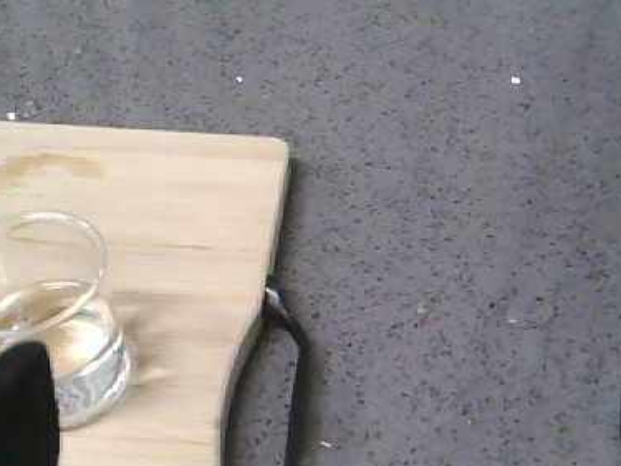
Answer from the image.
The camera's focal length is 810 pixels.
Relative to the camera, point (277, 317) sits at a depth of 0.325 metres.
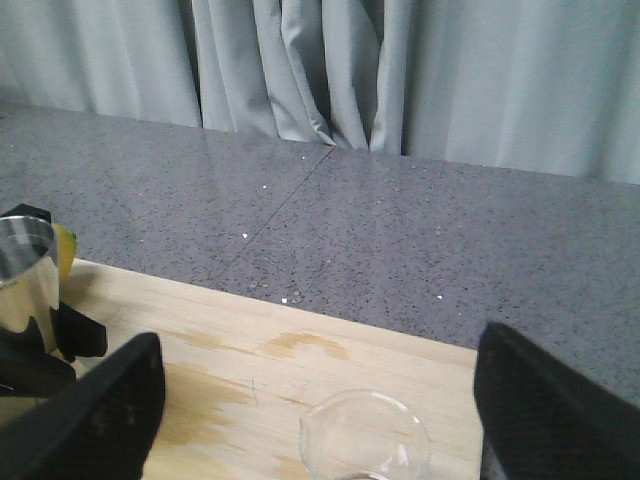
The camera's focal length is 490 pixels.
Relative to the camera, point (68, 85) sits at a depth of 0.746 metres.
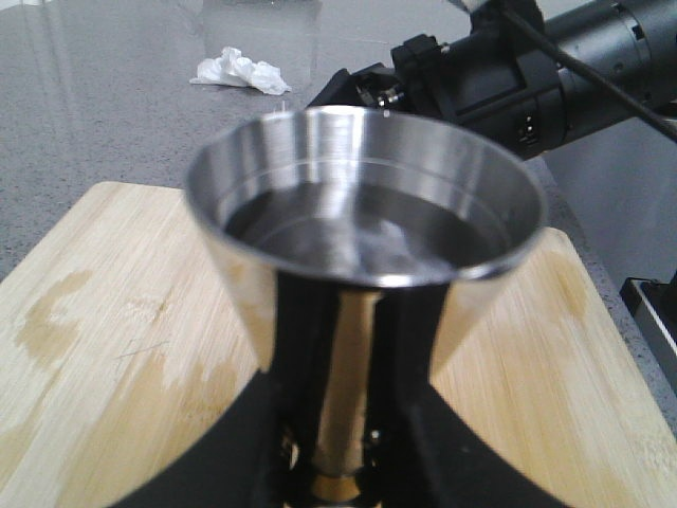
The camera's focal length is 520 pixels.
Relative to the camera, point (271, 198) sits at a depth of 0.086 metres.
